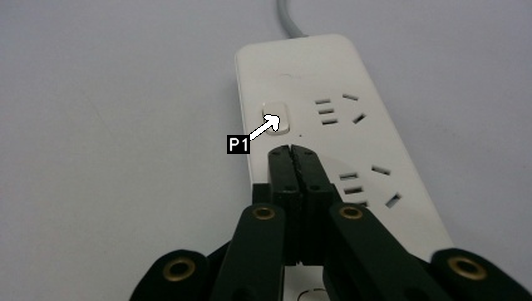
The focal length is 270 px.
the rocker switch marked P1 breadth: 0.4 in.
